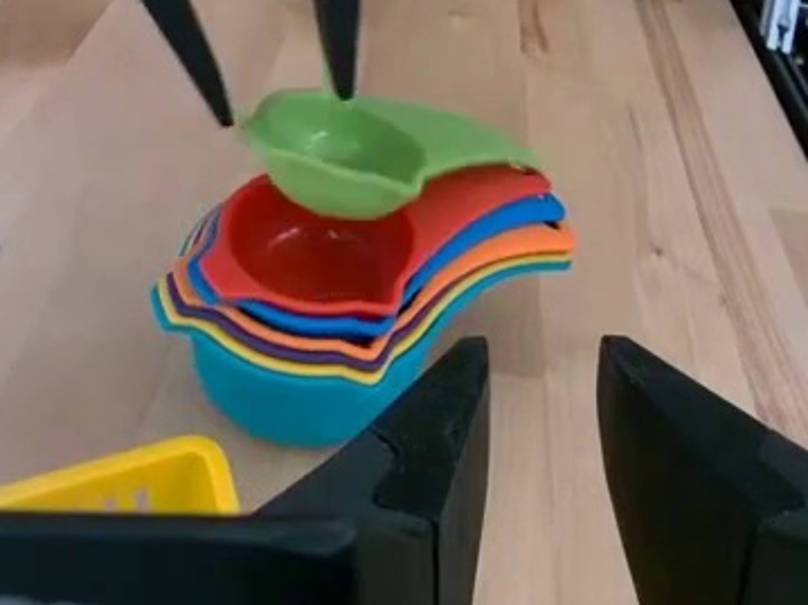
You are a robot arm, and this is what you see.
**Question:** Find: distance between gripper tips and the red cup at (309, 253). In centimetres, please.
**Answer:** That's about 14.4 cm.

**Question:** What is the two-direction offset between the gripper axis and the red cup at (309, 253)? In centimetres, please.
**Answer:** The gripper should go 6.4 cm to the left and 3.0 cm down.

